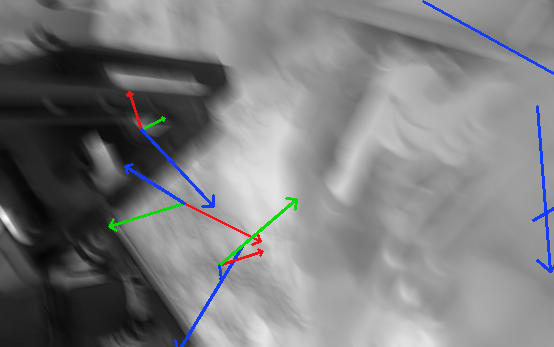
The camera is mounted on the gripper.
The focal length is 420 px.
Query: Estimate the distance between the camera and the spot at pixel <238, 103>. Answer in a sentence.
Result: In camera coordinates, the spot at pixel <238, 103> has a depth of 32.6 centimetres.
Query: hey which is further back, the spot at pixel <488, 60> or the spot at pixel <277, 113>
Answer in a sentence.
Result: Of the two, the spot at pixel <488, 60> and the spot at pixel <277, 113>, the farther is the spot at pixel <277, 113>.
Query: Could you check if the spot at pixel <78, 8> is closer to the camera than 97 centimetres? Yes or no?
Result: yes
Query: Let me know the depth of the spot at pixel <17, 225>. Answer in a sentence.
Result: The spot at pixel <17, 225> appears at a camera distance of 15.9 centimetres.
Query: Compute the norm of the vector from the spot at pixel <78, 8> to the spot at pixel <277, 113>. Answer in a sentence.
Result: Going straight from the spot at pixel <78, 8> to the spot at pixel <277, 113> covers 45.6 centimetres.
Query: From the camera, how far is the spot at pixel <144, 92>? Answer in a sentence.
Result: Measured from the camera, the spot at pixel <144, 92> is 16.4 centimetres away.
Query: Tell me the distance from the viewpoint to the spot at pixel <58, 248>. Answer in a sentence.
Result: The estimated depth of the spot at pixel <58, 248> from the camera is 16.8 centimetres.
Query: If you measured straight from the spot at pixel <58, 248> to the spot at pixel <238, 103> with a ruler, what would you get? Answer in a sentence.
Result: Going straight from the spot at pixel <58, 248> to the spot at pixel <238, 103> covers 18.3 centimetres.
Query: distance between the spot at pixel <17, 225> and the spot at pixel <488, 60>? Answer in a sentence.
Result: Taking depth into account, the spot at pixel <17, 225> and the spot at pixel <488, 60> are 19.4 centimetres apart.
